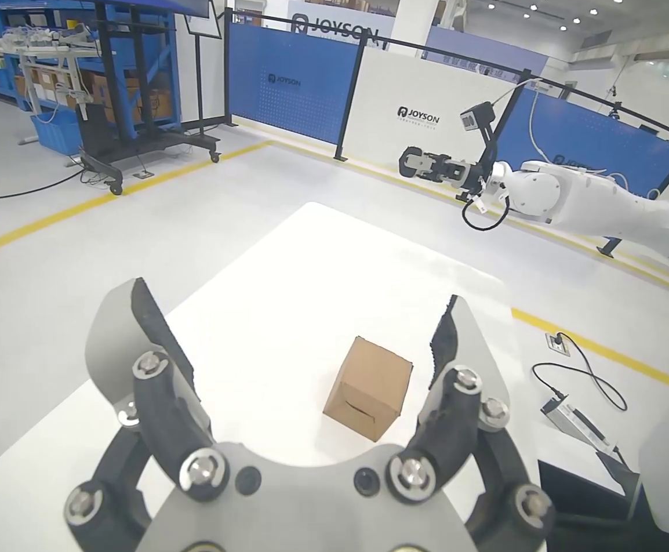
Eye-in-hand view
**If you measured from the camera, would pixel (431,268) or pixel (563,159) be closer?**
pixel (431,268)

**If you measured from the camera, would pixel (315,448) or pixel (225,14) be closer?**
pixel (315,448)

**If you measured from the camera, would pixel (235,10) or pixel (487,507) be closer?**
pixel (487,507)

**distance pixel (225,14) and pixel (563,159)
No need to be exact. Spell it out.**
three hundred sixty-seven centimetres

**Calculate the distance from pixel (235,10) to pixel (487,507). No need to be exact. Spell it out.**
four hundred fourteen centimetres

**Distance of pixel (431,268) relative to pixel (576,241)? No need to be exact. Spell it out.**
three hundred two centimetres

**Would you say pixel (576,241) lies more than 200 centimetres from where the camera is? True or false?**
true

